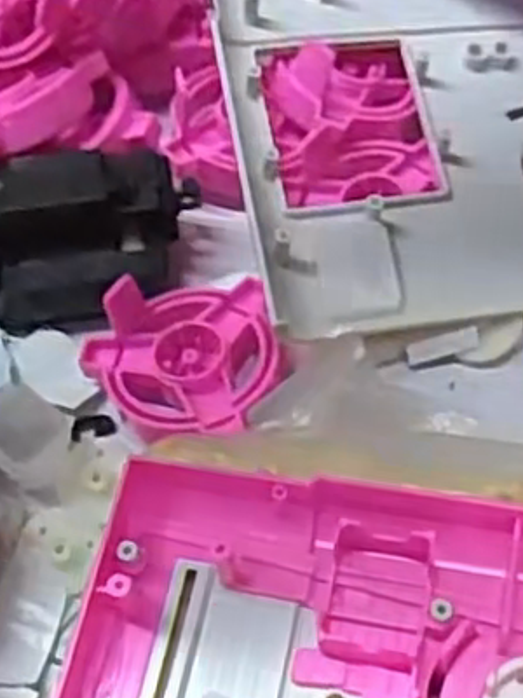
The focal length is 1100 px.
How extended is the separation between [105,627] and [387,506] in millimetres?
69

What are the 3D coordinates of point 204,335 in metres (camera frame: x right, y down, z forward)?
(-0.016, -0.003, 0.307)

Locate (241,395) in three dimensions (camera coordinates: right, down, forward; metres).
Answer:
(-0.005, 0.012, 0.291)

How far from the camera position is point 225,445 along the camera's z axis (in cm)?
26.0

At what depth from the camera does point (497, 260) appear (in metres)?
0.312

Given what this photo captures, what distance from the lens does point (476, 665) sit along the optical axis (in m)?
0.231

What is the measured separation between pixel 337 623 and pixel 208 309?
0.107 meters

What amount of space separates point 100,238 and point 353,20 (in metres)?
0.106

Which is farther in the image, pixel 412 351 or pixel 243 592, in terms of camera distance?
pixel 412 351

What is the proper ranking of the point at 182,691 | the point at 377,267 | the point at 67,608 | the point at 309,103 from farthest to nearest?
the point at 309,103 → the point at 377,267 → the point at 67,608 → the point at 182,691

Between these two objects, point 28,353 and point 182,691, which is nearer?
point 182,691

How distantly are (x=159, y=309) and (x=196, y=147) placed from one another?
0.196ft

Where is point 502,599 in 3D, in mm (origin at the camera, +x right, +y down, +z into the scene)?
(53, 55, 236)

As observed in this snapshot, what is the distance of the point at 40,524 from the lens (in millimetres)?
287

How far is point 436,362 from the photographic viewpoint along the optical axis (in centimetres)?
30.8

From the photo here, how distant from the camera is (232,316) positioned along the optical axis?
31.2 cm

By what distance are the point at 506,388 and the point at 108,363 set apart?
111mm

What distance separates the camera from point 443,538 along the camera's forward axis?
0.794 feet

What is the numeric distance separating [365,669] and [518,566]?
4.1 cm

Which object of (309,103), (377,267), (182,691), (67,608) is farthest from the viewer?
(309,103)

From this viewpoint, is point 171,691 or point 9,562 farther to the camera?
point 9,562

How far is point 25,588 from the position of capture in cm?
27.7

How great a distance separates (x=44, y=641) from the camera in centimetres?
26.9
